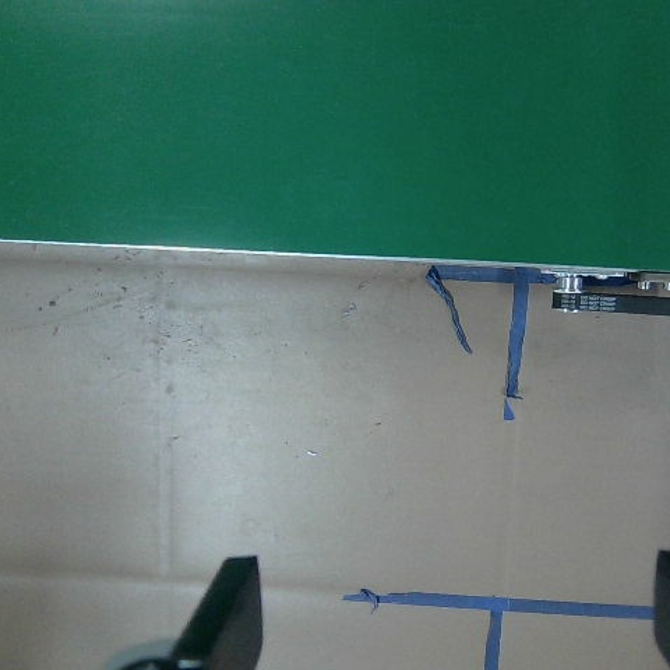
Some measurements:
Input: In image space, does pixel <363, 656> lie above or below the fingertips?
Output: Below
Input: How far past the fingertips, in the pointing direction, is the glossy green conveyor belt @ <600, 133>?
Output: 224 millimetres
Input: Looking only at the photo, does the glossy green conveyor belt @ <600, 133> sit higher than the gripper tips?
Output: Yes
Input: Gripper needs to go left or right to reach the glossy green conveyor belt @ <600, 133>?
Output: Right
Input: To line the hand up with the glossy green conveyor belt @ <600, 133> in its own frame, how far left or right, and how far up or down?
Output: 97 millimetres right, then 148 millimetres up
